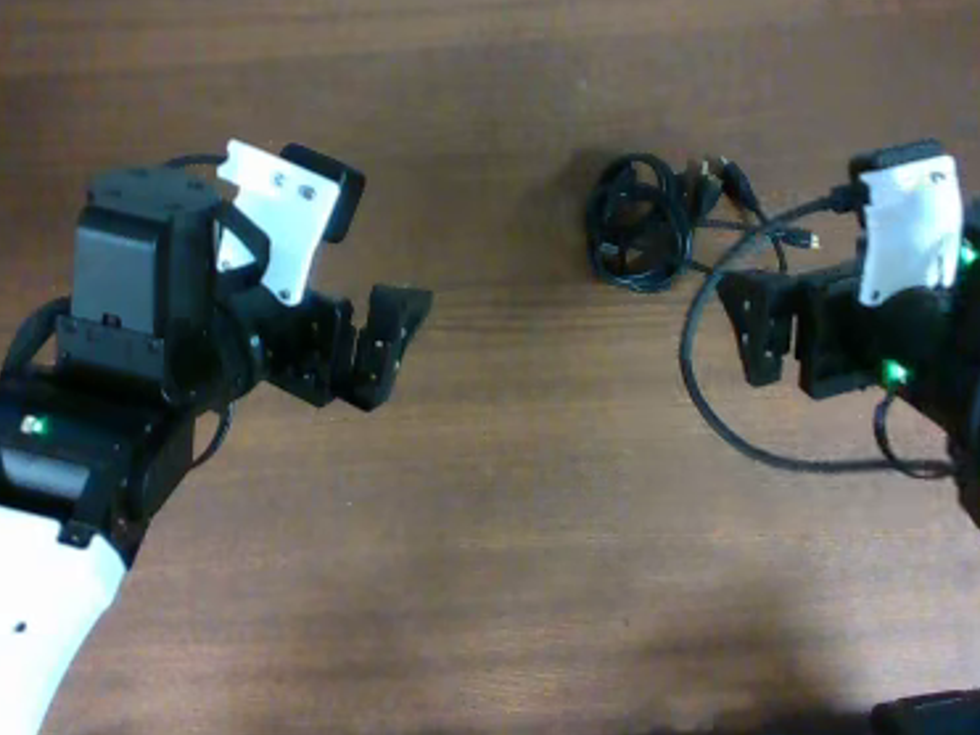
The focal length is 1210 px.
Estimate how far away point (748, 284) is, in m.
0.661
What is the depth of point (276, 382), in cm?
65.4
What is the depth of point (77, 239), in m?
0.509
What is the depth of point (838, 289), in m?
0.633
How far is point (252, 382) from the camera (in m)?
0.611
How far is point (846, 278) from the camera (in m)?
0.640
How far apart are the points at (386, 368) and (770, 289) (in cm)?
20.7
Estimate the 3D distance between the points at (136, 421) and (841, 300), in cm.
36.4
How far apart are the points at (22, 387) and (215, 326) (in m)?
0.107
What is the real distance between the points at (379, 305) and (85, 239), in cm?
17.3
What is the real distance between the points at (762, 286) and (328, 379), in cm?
23.5
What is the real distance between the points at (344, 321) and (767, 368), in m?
0.237
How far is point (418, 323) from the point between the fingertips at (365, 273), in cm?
5.5
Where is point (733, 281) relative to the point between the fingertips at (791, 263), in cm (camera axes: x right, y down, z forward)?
-4.4, 1.3, -3.9
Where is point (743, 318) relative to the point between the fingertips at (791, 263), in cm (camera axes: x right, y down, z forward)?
-3.8, 3.4, -3.8
